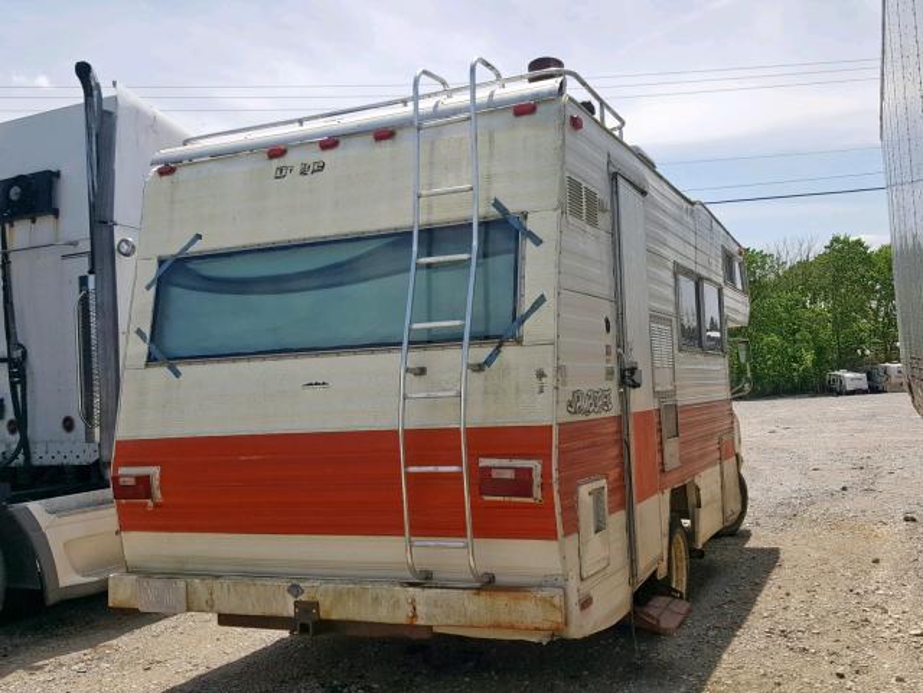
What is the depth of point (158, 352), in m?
5.03
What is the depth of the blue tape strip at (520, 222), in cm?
433.2
